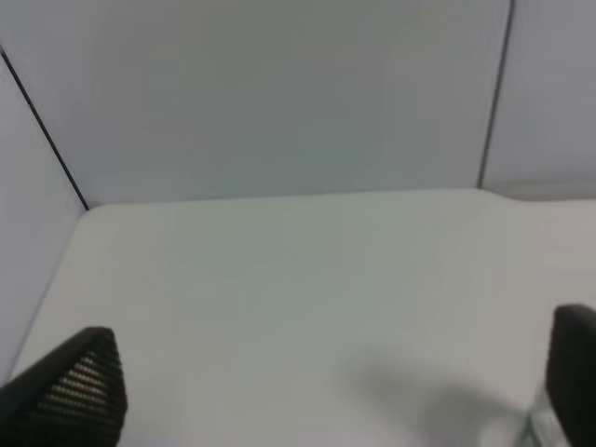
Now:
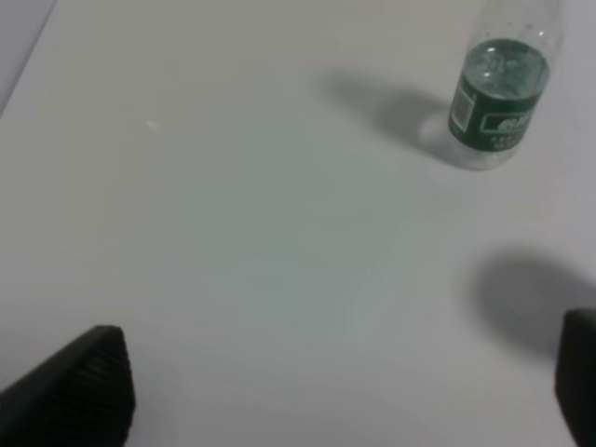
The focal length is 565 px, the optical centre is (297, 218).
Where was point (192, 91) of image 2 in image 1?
[190, 395]
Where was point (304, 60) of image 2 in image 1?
[322, 334]
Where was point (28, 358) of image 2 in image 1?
out of view
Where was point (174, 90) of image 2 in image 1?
[168, 395]
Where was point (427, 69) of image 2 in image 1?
[473, 341]
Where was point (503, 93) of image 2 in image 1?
out of view
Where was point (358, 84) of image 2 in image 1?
[392, 370]
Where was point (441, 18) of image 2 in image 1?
[478, 261]
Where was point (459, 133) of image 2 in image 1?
out of view
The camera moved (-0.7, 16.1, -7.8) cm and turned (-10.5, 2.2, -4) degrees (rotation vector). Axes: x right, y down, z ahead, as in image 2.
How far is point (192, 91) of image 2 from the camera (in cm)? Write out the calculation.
Same point in image 1: (190, 395)
Lens distortion: small
Corrected for the turn = (190, 395) rotated by (10.5, -2.2, 4) degrees = (164, 279)
Shift in y = 279 − 91 = 188 px
Pixels from centre = 279 − 218 = 61 px
Depth = (focal length × move down − pixels from centre × move ahead) / shift = (565 × 16.1 − 61 × (-7.8)) / 188 = (9096.5 − (-475.8)) / 188 = 9572.3 / 188 = 50.9 cm
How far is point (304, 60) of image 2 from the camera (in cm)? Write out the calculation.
Same point in image 1: (322, 334)
Lens distortion: small
Corrected for the turn = (322, 334) rotated by (10.5, -2.2, 4) degrees = (296, 230)
Shift in y = 230 − 60 = 170 px
Pixels from centre = 230 − 218 = 12 px
Depth = (focal length × move down − pixels from centre × move ahead) / shift = (565 × 16.1 − 12 × (-7.8)) / 170 = (9096.5 − (-93.6)) / 170 = 9190.1 / 170 = 54.1 cm
